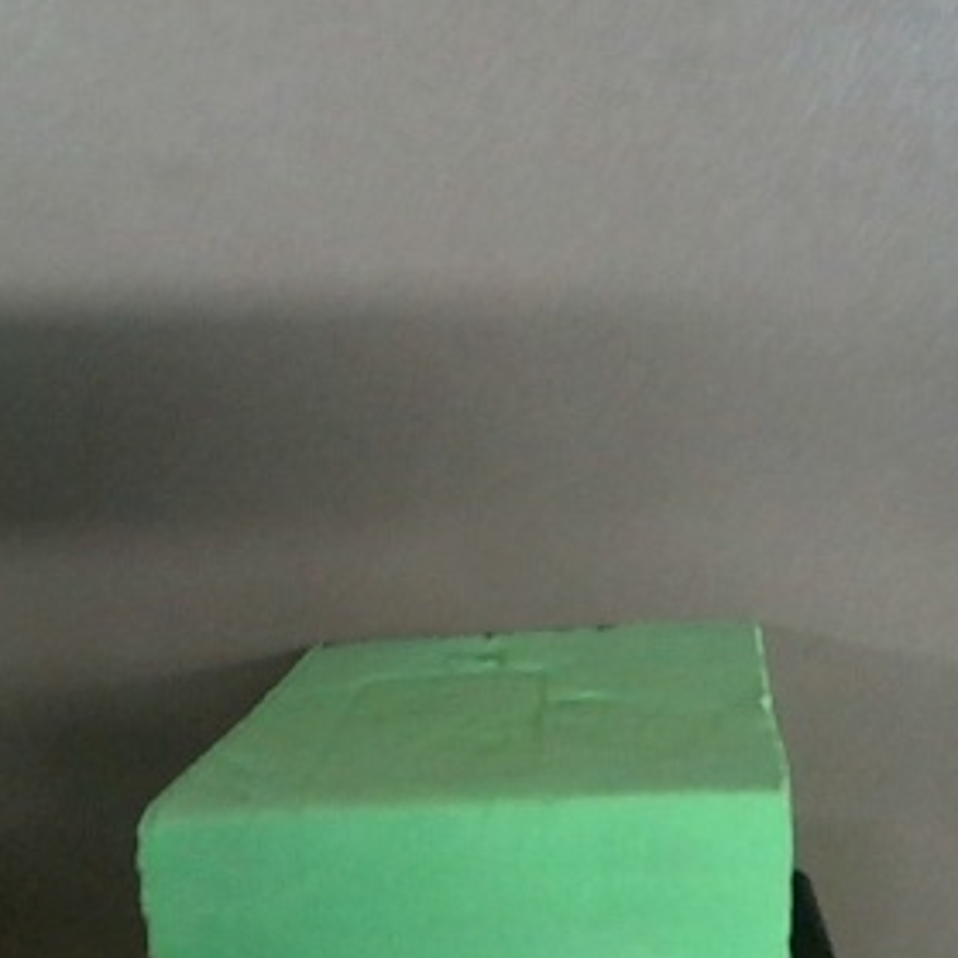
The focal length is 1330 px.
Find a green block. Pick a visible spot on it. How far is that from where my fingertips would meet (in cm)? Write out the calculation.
Where the fingertips would meet: at (517, 928), depth ≈ 16.4 cm
Green block: at (465, 901), depth ≈ 11.7 cm
Forward = object depth - fingertip depth = 11.7 - 16.4 = -4.7 cm
Right of the fingertips ≈ -0.1 cm
Down from the fingertips ≈ -2.0 cm
Straight-line distance = sqrt(forward^2 + right^2 + down^2) = sqrt((-4.7)^2 + (-0.1)^2 + (-2.0)^2) = 5.1 cm
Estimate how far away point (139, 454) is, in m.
0.173
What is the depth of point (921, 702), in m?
0.175
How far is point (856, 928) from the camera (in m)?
0.181
